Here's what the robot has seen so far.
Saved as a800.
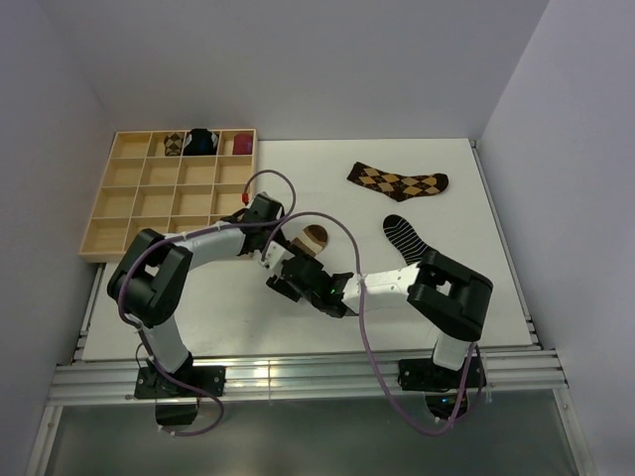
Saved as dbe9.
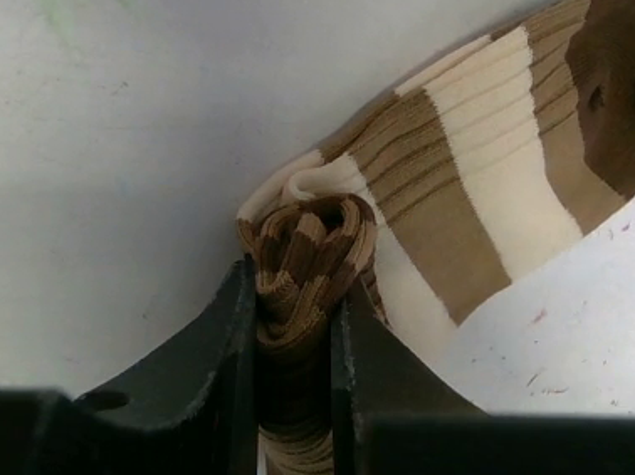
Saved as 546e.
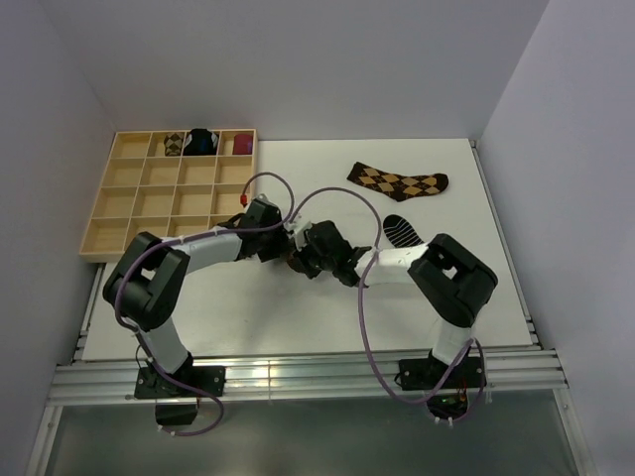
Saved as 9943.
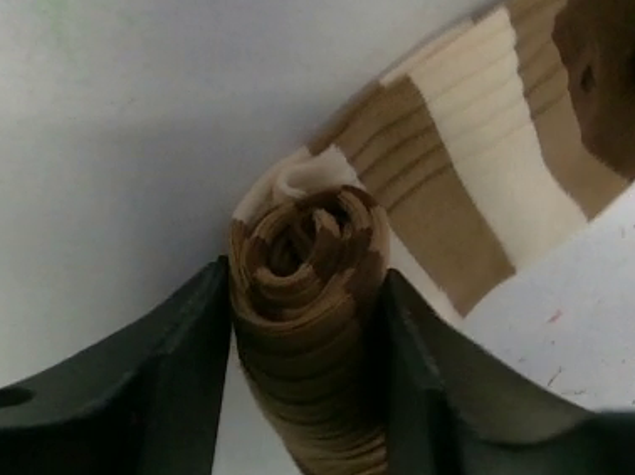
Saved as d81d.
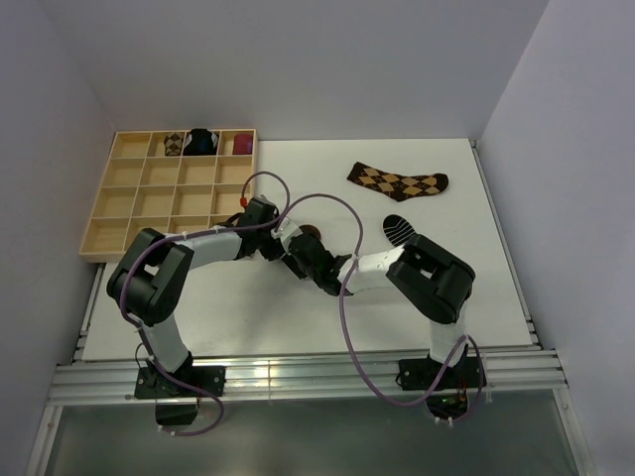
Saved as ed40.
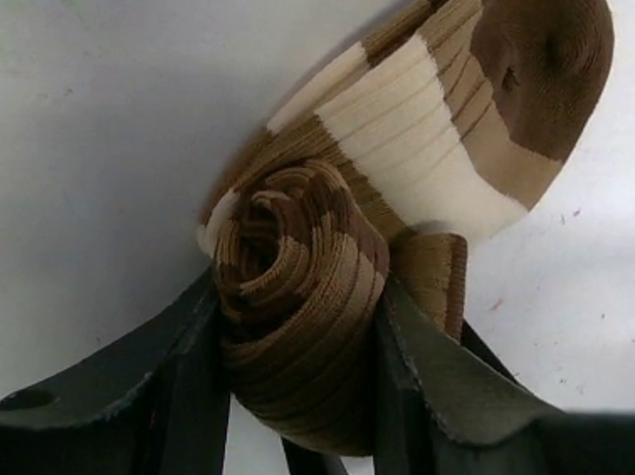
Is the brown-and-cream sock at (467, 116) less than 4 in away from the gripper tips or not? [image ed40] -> Yes.
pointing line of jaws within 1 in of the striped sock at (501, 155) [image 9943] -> No.
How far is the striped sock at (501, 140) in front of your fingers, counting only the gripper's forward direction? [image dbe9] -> 1.5 in.
